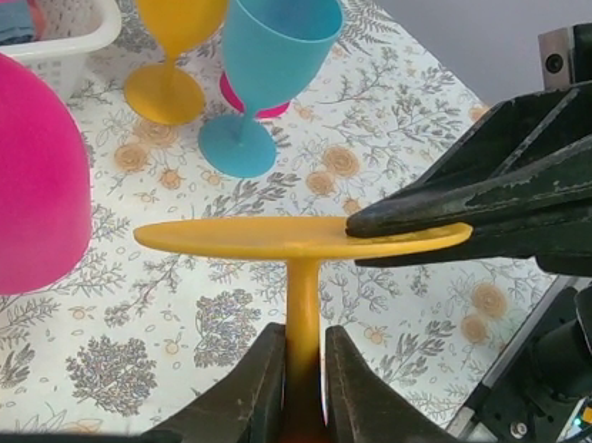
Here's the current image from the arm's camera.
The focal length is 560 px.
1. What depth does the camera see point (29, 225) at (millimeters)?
~232 mm
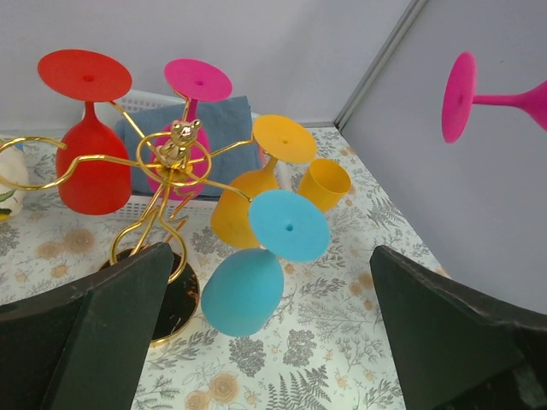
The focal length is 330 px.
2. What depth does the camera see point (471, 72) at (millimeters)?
~253 mm
